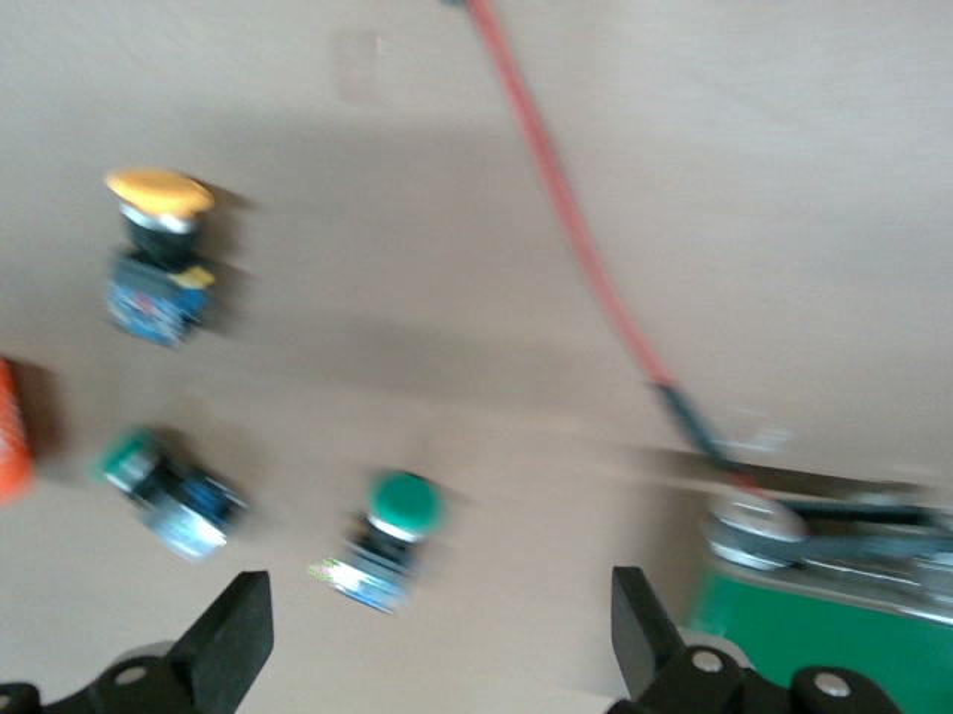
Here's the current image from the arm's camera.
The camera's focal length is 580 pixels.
From fingertips to the green cap @ (x=405, y=502), what's the distance?
[A] 15.1 cm [B] 4.0 cm [C] 7.8 cm
Answer: A
From fingertips to the yellow-capped button @ (x=160, y=192), what's the distance?
[A] 32.5 cm [B] 21.8 cm
Answer: B
